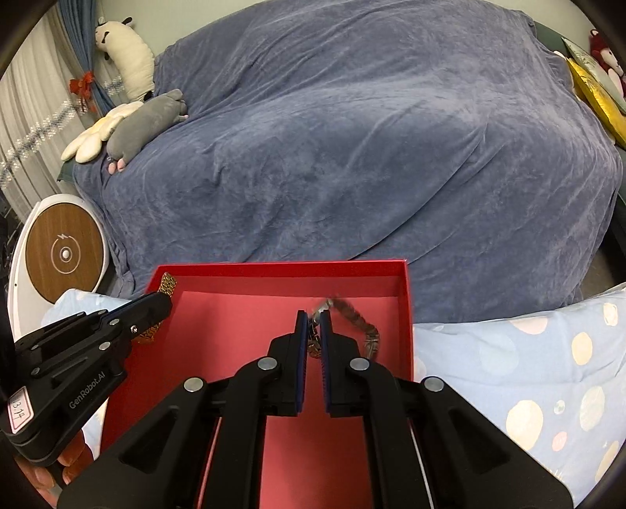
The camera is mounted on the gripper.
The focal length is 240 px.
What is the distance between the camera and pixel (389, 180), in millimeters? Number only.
516

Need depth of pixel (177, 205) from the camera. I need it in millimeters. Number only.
692

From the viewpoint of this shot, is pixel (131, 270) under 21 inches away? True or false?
False.

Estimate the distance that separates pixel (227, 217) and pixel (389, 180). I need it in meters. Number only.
0.475

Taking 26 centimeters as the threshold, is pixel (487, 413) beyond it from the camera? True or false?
False.

